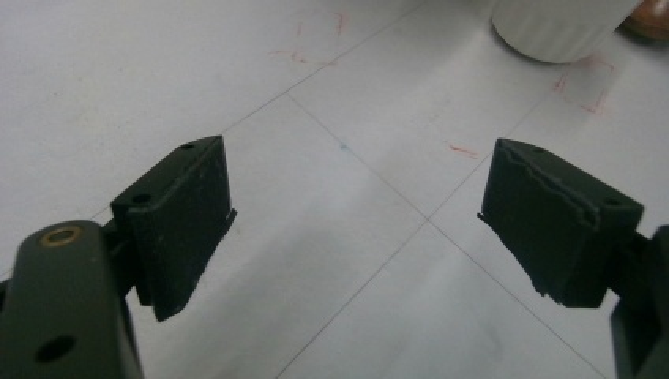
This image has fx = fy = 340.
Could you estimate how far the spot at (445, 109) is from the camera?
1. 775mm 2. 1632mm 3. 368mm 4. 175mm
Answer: 4
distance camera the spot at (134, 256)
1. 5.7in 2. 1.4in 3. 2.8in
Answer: 3
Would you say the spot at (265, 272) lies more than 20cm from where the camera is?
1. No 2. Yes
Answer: 1
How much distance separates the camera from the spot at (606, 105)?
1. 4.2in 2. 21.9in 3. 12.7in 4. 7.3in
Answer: 4
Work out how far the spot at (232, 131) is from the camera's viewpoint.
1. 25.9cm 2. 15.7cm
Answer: 2
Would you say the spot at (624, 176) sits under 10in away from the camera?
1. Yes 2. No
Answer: 1
